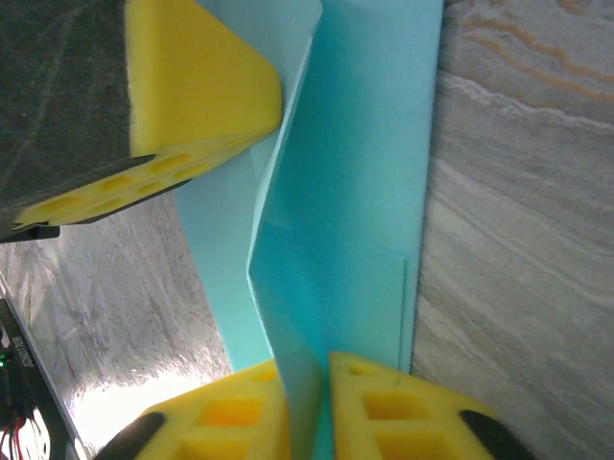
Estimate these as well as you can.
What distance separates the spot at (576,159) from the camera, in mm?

63 millimetres.

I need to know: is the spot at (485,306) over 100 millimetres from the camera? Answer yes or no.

No.

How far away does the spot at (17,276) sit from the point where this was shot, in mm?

332 millimetres.

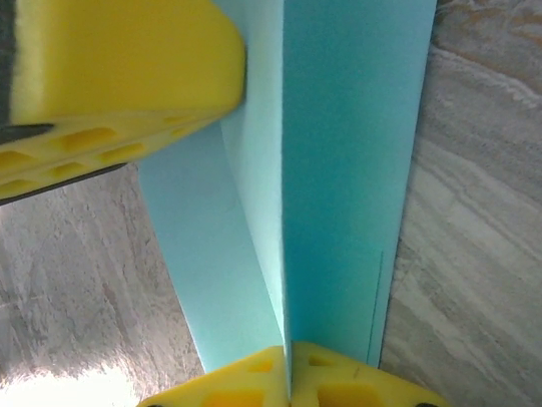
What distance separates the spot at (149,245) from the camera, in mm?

138 millimetres.

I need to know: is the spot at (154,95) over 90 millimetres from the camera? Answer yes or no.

No.

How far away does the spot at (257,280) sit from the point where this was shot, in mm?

108 millimetres.

